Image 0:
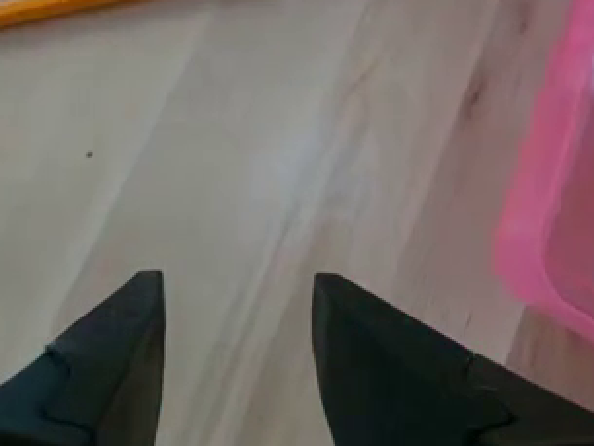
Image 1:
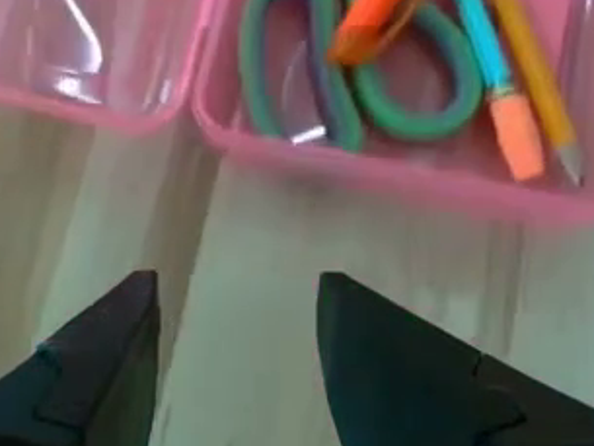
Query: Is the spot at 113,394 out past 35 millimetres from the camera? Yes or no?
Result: yes
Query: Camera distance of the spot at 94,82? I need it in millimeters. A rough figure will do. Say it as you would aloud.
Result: two hundred six millimetres
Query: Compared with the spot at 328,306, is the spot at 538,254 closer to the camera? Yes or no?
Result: no
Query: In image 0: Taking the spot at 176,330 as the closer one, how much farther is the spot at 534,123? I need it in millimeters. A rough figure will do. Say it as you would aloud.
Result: forty-four millimetres
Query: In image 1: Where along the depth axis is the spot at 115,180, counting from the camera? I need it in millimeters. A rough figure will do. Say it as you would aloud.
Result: two hundred millimetres
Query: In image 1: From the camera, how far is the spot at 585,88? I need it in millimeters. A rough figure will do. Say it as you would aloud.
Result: two hundred twelve millimetres
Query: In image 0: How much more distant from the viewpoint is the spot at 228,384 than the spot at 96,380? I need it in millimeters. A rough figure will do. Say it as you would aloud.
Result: one hundred twenty-two millimetres
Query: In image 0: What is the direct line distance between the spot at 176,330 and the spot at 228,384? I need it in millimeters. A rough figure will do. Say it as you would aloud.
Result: twenty-two millimetres
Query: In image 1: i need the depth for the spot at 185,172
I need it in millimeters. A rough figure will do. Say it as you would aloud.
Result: two hundred three millimetres
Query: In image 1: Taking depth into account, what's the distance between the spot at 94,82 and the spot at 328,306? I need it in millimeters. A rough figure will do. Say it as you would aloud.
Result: one hundred forty-three millimetres
